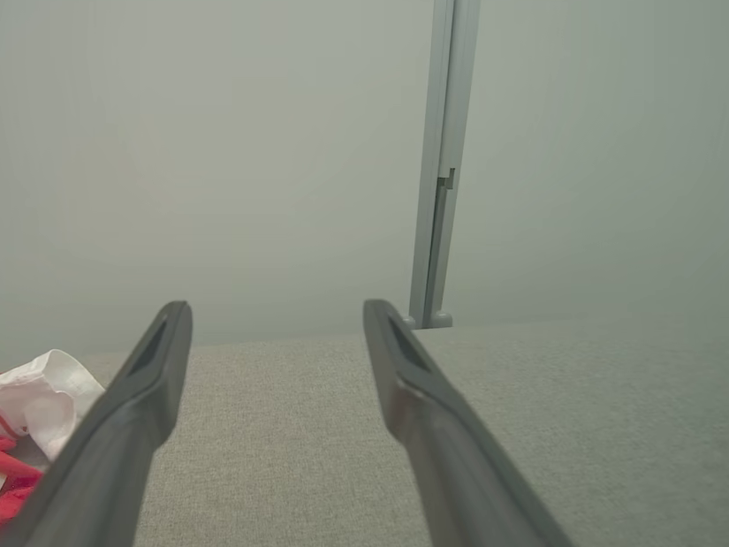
Input: The point at (261, 254) or the point at (197, 512), which one's closer? Answer in a sentence.
Output: That's the point at (197, 512).
Input: Which is nearer in depth, the point at (56, 368) or the point at (611, 163)? Answer in a sentence.
Output: Pretty sure it's the point at (56, 368).
Input: What's the range from the camera to the point at (613, 168)? Tell me briefly.
Output: Looks like 81.8 cm.
